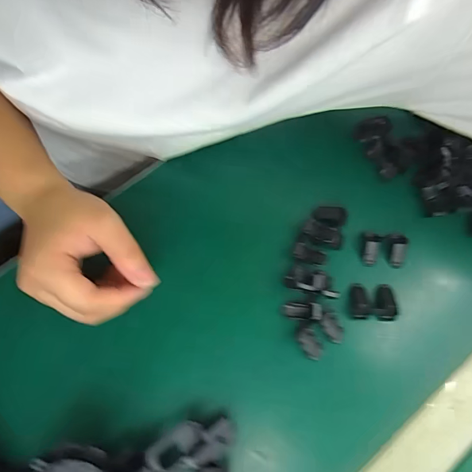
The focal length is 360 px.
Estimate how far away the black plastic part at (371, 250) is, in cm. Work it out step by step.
Opposite edges: (371, 232), (370, 265)
Physical size ~ 2.9 cm
Apparent size = sqrt((371 - 370)**2 + (265 - 232)**2) = 33 px
Distance = focal length * physical size / apparent size = 360 * 2.9 / 33 = 31.6 cm
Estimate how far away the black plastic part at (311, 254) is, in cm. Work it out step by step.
Opposite edges: (292, 248), (325, 260)
Physical size ~ 3.0 cm
Apparent size = sqrt((325 - 292)**2 + (260 - 248)**2) = 35 px
Distance = focal length * physical size / apparent size = 360 * 3.0 / 35 = 30.9 cm
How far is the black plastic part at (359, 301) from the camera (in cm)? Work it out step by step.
Opposite edges: (359, 284), (359, 319)
Physical size ~ 2.9 cm
Apparent size = 319 - 284 = 35 px
Distance = focal length * physical size / apparent size = 360 * 2.9 / 35 = 29.8 cm
